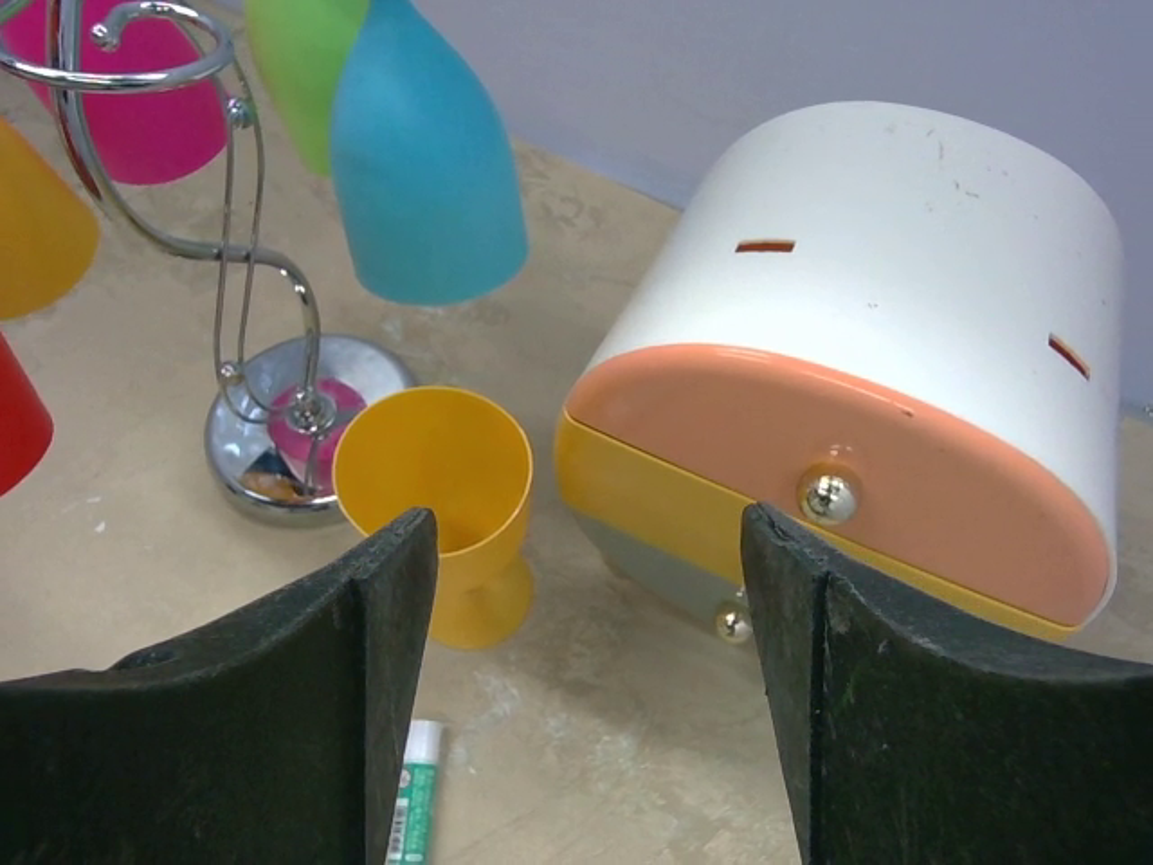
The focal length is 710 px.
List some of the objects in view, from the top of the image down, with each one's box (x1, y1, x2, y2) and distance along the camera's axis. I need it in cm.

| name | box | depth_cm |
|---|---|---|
| pink plastic cup | [0, 0, 227, 186] | 35.3 |
| white orange bread box | [555, 103, 1124, 640] | 23.6 |
| red plastic cup | [0, 335, 54, 496] | 25.2 |
| yellow plastic cup | [333, 386, 533, 649] | 34.8 |

